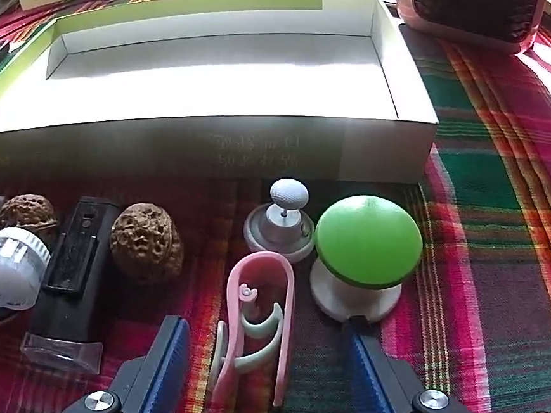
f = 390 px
If I exchange the positions of the pink clip at pixel 262,272 and the walnut at pixel 146,244, which way does the walnut at pixel 146,244 travel in this photo, left or right?
Right.
A bar sliding in from the left side of the image would reach which one last, the pink clip at pixel 262,272 or the walnut at pixel 146,244?
The pink clip.
